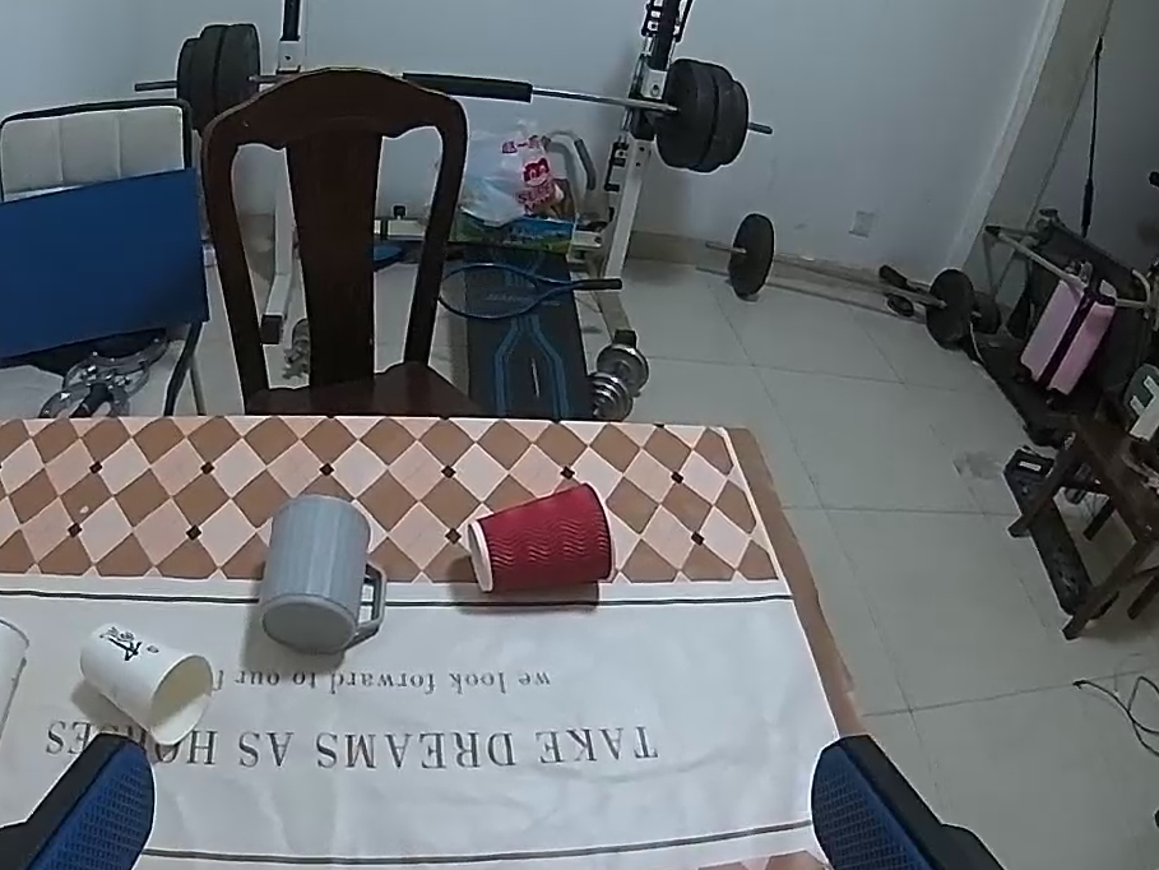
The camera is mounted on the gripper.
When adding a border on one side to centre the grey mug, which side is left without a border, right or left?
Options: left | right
right
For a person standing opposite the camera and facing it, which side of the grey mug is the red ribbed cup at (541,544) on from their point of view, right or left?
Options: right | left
left
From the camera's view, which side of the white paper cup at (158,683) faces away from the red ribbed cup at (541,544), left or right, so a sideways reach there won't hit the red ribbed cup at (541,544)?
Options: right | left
left
